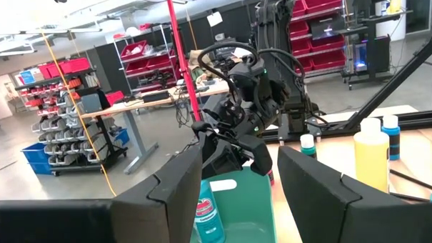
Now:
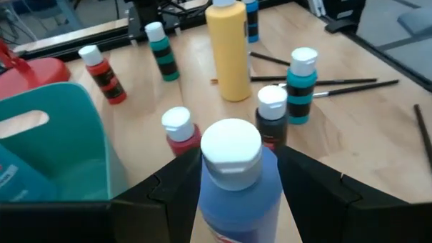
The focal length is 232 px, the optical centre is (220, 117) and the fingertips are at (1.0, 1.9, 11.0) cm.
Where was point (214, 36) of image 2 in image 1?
[359, 156]
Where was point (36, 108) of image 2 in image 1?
[232, 178]
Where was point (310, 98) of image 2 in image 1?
out of view
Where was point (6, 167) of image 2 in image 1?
[213, 209]
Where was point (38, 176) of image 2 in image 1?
[220, 221]
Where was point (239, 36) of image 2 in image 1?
[382, 159]
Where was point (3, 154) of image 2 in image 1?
[213, 201]
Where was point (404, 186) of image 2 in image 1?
out of view
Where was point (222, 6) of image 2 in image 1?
[369, 136]
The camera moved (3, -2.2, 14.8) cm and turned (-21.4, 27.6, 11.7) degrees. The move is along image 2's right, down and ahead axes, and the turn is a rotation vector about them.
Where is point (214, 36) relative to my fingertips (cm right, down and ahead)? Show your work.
Match in image 1: (359, 156)
Lens distortion: small, but the parallax is too slight for a reliable depth
Depth by eye ≈ 28.8 cm
Right of the camera = (x − centre x) × depth ÷ focal length = (214 − 220) × 28.8 ÷ 232 = -0.7 cm
Down from the camera = (y − centre y) × depth ÷ focal length = (36 − 117) × 28.8 ÷ 232 = -10.1 cm
From the fingertips = (right, down, depth) − fingertips = (-0.7, -10.1, 28.8) − (1.0, 1.9, 11.0) = (-1.7, -12.0, 17.8) cm
If I closed now, would that point be between the fingertips? no
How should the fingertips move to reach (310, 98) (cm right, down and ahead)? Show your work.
Match in image 1: out of view, so can't triangulate
Depth by eye ≈ 28.5 cm
Right of the camera = (x − centre x) × depth ÷ focal length = (310 − 220) × 28.5 ÷ 232 = 11.1 cm
Down from the camera = (y − centre y) × depth ÷ focal length = (98 − 117) × 28.5 ÷ 232 = -2.3 cm
From the fingertips = (right, down, depth) − fingertips = (11.1, -2.3, 28.5) − (1.0, 1.9, 11.0) = (10.1, -4.2, 17.5) cm
If I closed now, would that point be between the fingertips? no
